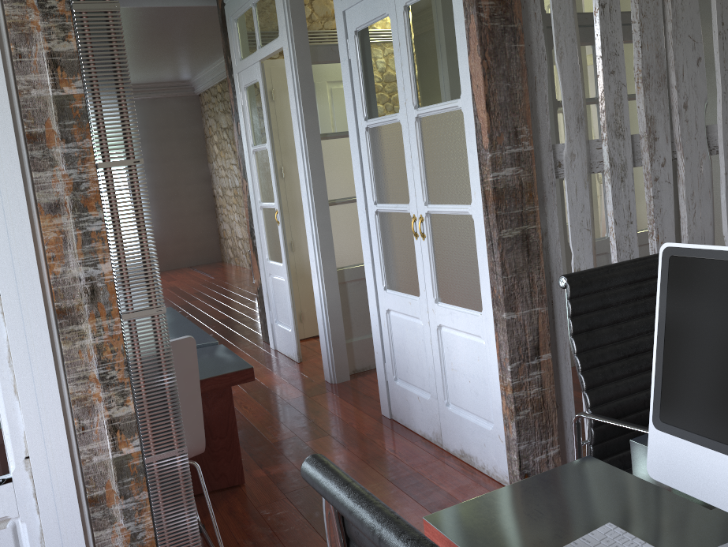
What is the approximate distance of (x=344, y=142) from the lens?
4.57 m

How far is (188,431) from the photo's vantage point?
2.40 meters

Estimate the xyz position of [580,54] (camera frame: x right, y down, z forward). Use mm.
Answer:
(749, -760, 2400)

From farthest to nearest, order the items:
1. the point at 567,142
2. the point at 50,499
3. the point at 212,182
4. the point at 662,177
the point at 212,182 > the point at 662,177 > the point at 567,142 > the point at 50,499

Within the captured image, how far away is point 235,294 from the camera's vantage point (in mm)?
8356

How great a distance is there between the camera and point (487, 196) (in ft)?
7.40

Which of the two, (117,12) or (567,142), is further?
(567,142)

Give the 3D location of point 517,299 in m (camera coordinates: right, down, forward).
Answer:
(0.51, 0.08, 2.31)

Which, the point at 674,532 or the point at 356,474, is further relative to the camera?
the point at 356,474

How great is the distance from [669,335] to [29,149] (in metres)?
1.50

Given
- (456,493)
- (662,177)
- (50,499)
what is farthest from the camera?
(456,493)

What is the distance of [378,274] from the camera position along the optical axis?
3.70m

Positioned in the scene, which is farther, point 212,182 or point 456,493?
point 212,182

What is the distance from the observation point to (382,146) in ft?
11.3

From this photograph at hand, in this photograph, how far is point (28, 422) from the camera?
1786mm

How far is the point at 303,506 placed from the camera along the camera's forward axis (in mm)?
3010

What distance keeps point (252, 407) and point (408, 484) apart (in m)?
1.50

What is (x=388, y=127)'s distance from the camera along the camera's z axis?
132 inches

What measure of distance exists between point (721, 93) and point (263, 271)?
3626 millimetres

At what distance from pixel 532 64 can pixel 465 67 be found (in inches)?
17.3

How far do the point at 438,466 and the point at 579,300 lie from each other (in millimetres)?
1475

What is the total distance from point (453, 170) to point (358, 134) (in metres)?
0.86

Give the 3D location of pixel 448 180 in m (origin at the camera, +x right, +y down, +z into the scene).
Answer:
(0.36, -0.40, 2.97)
